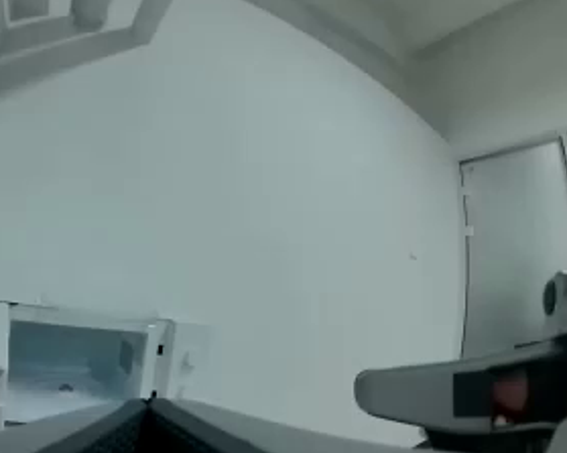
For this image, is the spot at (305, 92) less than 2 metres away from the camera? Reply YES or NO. YES
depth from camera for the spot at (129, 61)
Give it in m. 0.946
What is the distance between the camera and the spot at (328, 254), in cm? 142.4
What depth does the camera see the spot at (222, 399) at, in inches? 38.3
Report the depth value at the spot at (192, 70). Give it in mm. 1117
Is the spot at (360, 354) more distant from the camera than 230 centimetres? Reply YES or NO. NO
